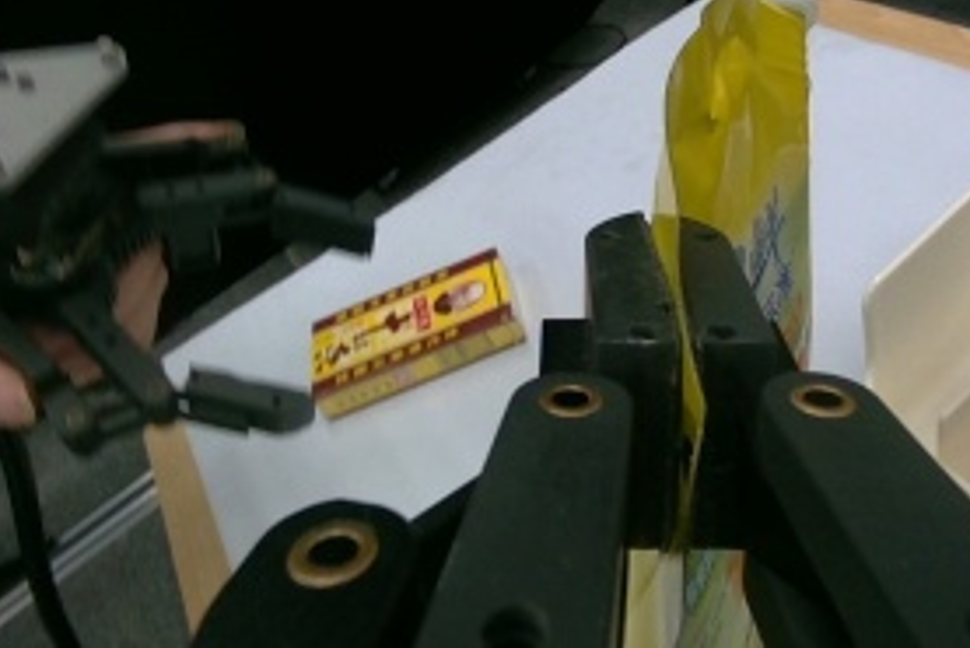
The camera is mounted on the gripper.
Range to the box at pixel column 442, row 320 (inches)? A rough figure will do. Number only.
17
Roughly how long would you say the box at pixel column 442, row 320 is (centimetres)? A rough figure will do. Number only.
12
